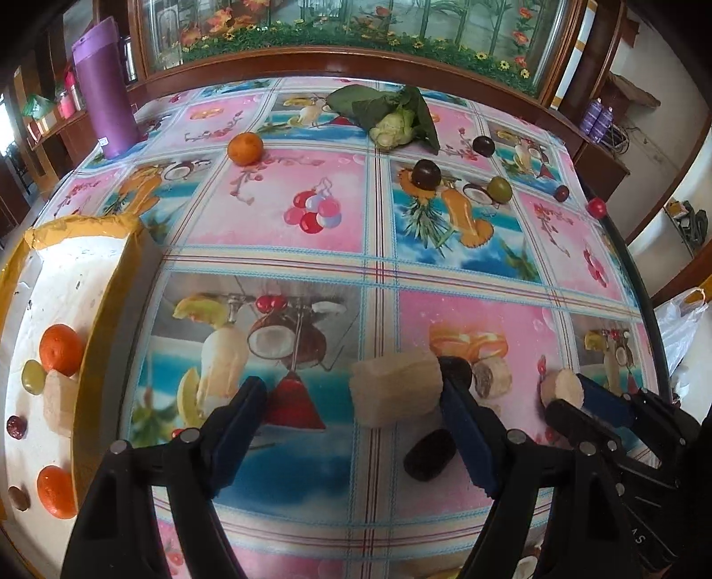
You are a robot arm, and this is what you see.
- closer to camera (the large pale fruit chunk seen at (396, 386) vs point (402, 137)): large pale fruit chunk seen at (396, 386)
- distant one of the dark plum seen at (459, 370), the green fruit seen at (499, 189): green fruit
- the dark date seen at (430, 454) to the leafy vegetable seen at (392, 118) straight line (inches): 10.3
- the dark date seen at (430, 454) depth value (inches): 4.1
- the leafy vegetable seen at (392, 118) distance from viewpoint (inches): 8.2
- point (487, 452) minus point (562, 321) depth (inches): -3.8
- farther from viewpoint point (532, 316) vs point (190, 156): point (190, 156)
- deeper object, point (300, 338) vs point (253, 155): point (253, 155)
